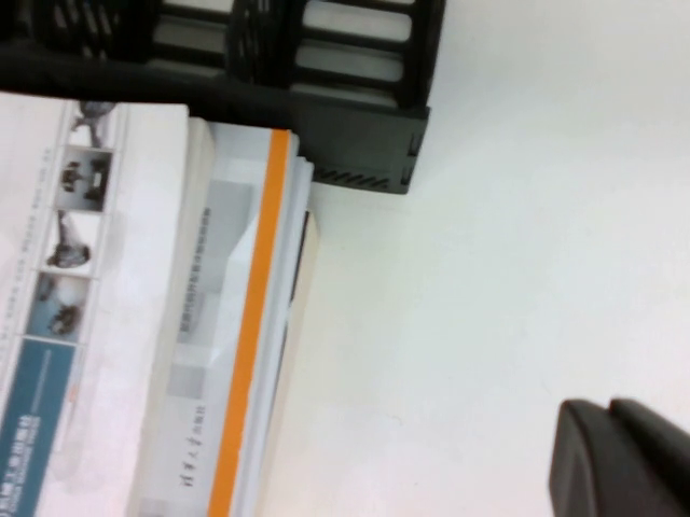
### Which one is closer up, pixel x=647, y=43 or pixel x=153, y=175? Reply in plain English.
Between pixel x=647, y=43 and pixel x=153, y=175, the one more in the foreground is pixel x=153, y=175.

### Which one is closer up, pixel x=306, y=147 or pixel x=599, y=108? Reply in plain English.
Between pixel x=306, y=147 and pixel x=599, y=108, the one more in the foreground is pixel x=306, y=147.

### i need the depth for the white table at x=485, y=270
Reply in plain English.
The white table at x=485, y=270 is at a depth of 35.0 cm.

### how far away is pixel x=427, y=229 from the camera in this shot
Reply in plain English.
The z-distance from the camera to pixel x=427, y=229 is 35.5 cm.

